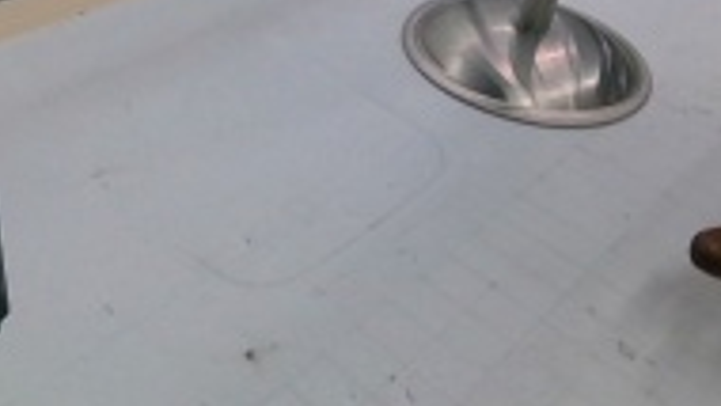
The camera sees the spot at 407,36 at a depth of 49.3 centimeters.
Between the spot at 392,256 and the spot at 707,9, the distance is 36.1 centimeters.
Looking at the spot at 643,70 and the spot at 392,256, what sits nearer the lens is the spot at 392,256.
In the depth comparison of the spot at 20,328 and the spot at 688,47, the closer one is the spot at 20,328.
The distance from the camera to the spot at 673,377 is 33.0 centimeters.
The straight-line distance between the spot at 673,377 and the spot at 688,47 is 28.2 centimeters.
